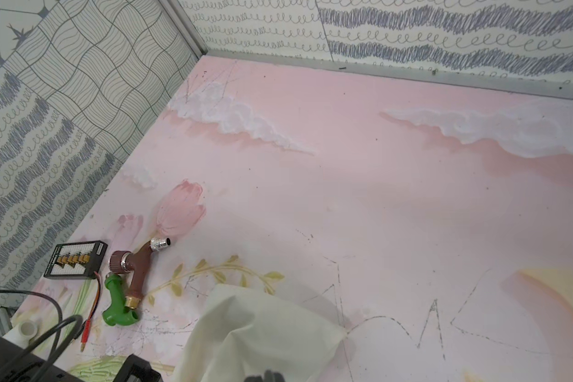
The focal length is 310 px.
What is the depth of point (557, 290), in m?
0.284
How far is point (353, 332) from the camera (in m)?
0.345
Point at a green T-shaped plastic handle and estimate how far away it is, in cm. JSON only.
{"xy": [119, 315], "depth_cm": 48.2}
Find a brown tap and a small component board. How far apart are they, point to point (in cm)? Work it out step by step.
Brown tap: pixel (125, 261), depth ≈ 51.7 cm
Small component board: pixel (77, 259), depth ≈ 59.9 cm
Difference across the image ≈ 13.1 cm
Depth difference = 59.9 - 51.7 = 8.2 cm
Straight-line distance = √(difference across the image² + depth difference²) = √(13.1² + 8.2²) = 15.5 cm
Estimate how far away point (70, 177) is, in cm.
68.9
